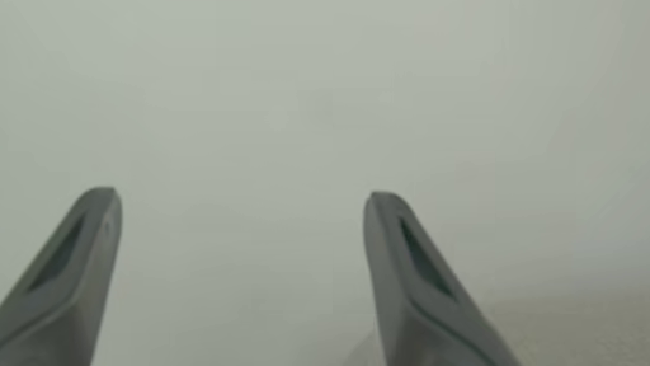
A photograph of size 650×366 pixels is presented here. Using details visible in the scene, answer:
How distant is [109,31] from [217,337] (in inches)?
14.67

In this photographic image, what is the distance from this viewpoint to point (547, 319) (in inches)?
17.47

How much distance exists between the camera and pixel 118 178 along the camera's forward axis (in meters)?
0.646

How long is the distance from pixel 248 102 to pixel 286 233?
0.507 ft

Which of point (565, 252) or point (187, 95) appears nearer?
point (187, 95)

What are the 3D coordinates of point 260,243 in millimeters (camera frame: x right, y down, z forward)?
(-74, 67, 692)

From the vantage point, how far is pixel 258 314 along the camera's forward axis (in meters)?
0.724

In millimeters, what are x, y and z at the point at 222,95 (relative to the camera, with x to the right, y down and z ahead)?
(-107, -90, 628)

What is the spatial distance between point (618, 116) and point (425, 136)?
0.199 m

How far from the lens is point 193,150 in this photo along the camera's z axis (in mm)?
646

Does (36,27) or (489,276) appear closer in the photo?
(36,27)

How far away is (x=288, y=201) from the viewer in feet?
2.219

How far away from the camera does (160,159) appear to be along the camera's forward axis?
2.118 ft

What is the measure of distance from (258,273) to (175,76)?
241mm

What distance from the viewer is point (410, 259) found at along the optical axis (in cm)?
9.3

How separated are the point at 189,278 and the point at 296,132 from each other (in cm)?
21.1

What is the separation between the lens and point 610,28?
25.17 inches

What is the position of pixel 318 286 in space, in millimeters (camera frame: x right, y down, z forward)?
(-11, 118, 717)

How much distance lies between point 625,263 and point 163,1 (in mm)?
583

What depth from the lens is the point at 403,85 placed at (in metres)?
0.642
